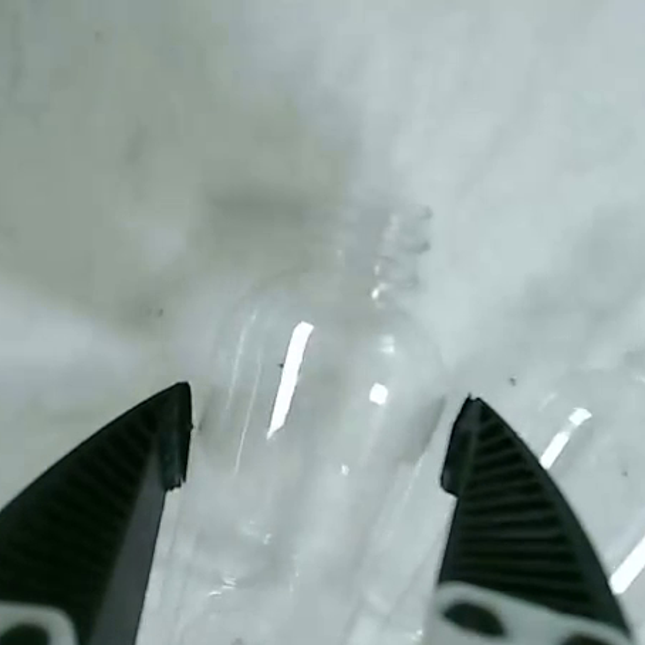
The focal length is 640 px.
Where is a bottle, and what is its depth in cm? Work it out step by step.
Pixel: (324, 404)
Edges: (200, 422), (412, 469)
Size in the image = sqrt((412 - 200)^2 + (469 - 422)^2) = 217 px
Physical size ≈ 5.3 cm
Distance from the camera = focal length * physical size / size in the image = 640 * 5.3 / 217 = 15.6 cm
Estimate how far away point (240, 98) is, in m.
0.12
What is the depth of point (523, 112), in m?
0.13
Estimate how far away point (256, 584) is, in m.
0.17
